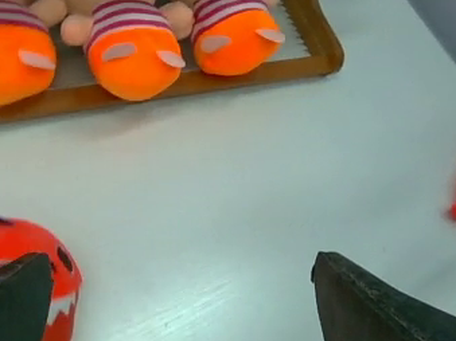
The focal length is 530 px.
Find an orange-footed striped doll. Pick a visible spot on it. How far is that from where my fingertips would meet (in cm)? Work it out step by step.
Where the fingertips would meet: pixel (182, 260), depth: about 14.9 cm
Orange-footed striped doll: pixel (128, 38), depth: about 43.0 cm
Forward = object depth - fingertip depth = 43.0 - 14.9 = 28.1 cm
Right of the fingertips: about -5.5 cm
Down from the fingertips: about -15.2 cm
Straight-line distance = sqrt(forward^2 + right^2 + down^2) = sqrt(28.1^2 + (-5.5)^2 + (-15.2)^2) = 32.4 cm
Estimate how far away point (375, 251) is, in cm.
54.0
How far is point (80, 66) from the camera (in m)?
0.504
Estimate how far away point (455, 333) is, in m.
0.086
